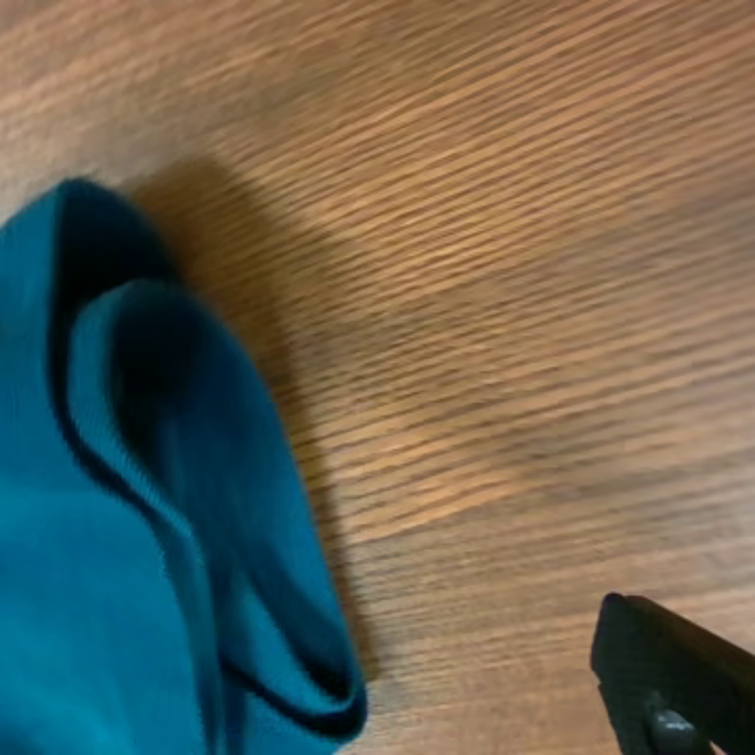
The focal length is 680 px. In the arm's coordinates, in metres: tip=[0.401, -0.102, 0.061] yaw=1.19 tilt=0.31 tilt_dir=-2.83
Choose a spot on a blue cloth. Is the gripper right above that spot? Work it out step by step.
Blue cloth: pixel (3, 481)
Where the gripper would land: (343, 468)
Offset right in the picture: about -0.083 m
Offset up in the picture: about -0.005 m
Picture right, in the arm's axes = (cos(yaw), sin(yaw)) = (cos(1.19), sin(1.19)) = (0.372, 0.928)
Picture up, in the arm's axes = (-sin(yaw), cos(yaw)) = (-0.928, 0.372)
Move = offset right * picture right + offset up * picture up = -0.083 * (0.372, 0.928) + (-0.005) * (-0.928, 0.372) = (-0.026, -0.079) m
Target = tip + move = (0.401, -0.102) + (-0.026, -0.079) = (0.375, -0.181) m
Length of the move = sqrt((-0.026)^2 + (-0.079)^2) = 0.083 m
Lined up (within 0.02 m)? 0.083 >= 0.02, so no
